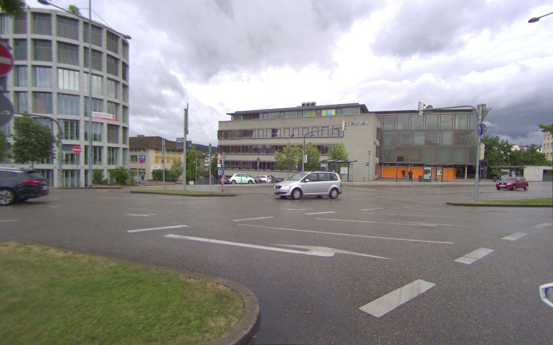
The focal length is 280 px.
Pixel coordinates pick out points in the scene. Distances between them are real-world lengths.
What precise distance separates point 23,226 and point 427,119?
64.2 m

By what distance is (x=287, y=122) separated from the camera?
55704mm

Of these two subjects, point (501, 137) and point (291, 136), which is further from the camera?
point (501, 137)

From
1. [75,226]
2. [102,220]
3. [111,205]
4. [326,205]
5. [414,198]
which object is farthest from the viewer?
[414,198]

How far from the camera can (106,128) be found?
46737 millimetres

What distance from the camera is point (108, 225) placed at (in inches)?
288

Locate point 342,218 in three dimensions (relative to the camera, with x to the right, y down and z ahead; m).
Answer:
(2.07, 1.38, 9.16)

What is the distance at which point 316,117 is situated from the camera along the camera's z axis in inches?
2096

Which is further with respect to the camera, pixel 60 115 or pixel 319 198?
pixel 60 115

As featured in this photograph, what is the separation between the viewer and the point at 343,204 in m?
12.7

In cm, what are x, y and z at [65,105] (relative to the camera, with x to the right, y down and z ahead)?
(-3205, -996, 4267)

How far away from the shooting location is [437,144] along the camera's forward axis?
58.4 meters

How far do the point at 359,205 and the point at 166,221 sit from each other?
28.7ft

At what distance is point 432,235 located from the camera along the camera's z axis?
7013 millimetres

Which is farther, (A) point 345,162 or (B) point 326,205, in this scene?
(A) point 345,162

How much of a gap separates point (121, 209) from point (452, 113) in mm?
64152

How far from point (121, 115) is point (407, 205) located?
50.4m

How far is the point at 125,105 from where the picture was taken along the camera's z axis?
51.7 meters

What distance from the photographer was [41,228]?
22.3 ft

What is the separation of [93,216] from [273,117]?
165 feet

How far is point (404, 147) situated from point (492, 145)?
81.8ft

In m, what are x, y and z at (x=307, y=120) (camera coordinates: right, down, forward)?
(5.42, -9.96, 53.97)

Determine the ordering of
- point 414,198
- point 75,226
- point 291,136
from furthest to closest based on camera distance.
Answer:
point 291,136, point 414,198, point 75,226
